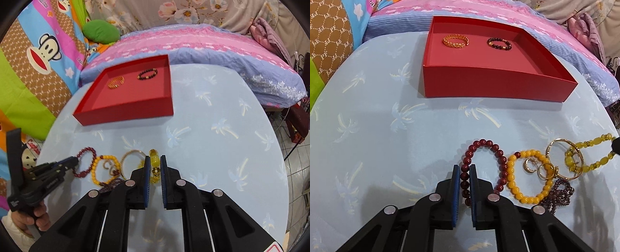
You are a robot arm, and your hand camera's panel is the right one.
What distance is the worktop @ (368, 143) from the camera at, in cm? Looks like 13.7 cm.
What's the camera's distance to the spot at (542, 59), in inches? Looks like 10.5 in.
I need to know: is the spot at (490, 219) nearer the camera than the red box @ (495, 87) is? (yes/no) Yes
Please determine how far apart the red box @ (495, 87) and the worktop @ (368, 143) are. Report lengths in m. They're about 0.166 m apart.
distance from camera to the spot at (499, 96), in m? It's about 0.199 m away.
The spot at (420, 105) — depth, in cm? 17.5 cm.
